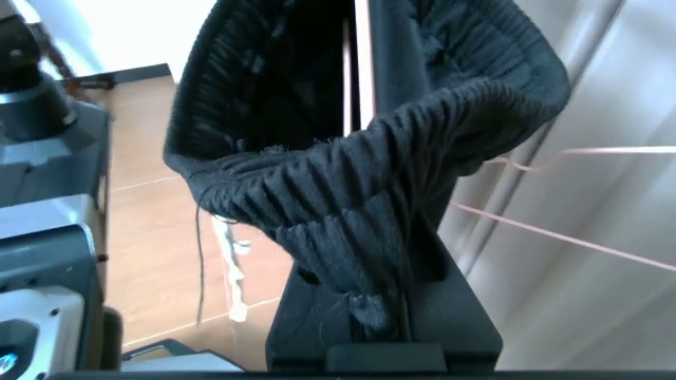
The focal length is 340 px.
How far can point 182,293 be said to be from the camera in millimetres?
1298

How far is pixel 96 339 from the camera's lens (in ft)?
1.205

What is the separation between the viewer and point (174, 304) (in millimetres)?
1267

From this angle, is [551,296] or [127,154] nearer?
[551,296]

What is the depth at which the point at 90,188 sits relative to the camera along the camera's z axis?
1.452 feet

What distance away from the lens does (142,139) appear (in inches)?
77.00

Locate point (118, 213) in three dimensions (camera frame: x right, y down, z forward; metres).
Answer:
(-1.011, 0.105, 1.573)

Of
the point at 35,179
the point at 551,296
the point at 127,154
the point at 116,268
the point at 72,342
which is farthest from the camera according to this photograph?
the point at 127,154

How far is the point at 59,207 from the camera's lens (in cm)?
41.0

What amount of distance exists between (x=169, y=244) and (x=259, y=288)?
0.472m

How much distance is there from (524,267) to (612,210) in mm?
305

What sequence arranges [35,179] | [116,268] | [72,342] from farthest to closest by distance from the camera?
[116,268] > [35,179] > [72,342]

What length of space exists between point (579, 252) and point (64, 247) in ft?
2.796

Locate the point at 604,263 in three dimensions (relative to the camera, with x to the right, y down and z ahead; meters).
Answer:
(0.496, 0.132, 0.609)

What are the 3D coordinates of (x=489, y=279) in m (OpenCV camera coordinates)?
(0.461, 0.261, 0.995)

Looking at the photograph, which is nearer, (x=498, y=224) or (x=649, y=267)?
(x=649, y=267)

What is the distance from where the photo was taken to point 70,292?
14.23 inches

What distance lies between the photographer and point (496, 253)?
3.016ft

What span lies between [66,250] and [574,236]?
2.739 ft

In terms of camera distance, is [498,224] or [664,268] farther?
[498,224]

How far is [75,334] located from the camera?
33.3cm

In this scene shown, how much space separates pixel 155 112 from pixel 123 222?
91.0cm

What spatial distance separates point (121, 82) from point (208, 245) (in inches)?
71.16
